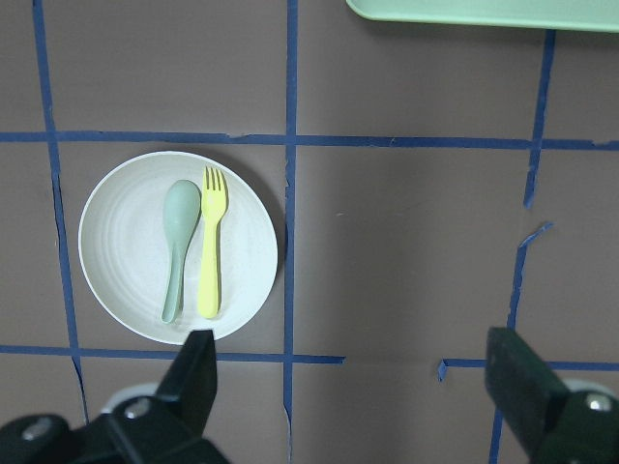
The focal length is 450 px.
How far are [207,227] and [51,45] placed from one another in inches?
8.84

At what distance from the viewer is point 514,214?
0.454m

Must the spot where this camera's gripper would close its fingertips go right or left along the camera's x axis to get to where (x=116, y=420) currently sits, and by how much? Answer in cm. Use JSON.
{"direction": "left", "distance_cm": 5.4}

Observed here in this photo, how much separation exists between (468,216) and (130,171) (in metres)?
0.337

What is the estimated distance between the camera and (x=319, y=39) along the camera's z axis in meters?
0.420

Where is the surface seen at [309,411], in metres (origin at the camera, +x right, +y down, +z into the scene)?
(-0.009, 0.205, 0.511)

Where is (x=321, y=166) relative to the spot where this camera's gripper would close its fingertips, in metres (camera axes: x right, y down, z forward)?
(-0.007, -0.102, 0.289)

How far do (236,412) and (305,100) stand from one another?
351 millimetres

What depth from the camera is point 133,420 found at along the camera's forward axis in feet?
0.310

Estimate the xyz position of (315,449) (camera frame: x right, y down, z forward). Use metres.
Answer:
(-0.002, 0.254, 0.522)

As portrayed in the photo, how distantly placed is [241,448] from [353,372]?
16.2cm

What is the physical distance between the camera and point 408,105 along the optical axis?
1.418 ft

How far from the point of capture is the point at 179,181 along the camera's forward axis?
453mm

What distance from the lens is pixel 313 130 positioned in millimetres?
440

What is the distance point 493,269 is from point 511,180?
9.3 cm

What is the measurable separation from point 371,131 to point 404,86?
0.170 ft

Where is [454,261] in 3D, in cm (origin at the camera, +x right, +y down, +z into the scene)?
(14.1, 3.2, 46.7)

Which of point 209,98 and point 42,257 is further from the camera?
point 42,257

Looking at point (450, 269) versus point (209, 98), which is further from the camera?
point (450, 269)

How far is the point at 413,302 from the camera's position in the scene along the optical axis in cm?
47.8

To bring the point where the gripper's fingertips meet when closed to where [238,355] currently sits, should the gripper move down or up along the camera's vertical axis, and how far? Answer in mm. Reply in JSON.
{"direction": "down", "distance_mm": 100}

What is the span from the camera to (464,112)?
0.433m

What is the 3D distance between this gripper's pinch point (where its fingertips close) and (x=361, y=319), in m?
0.332

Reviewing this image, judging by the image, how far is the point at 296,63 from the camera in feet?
1.396

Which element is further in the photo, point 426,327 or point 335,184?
point 426,327
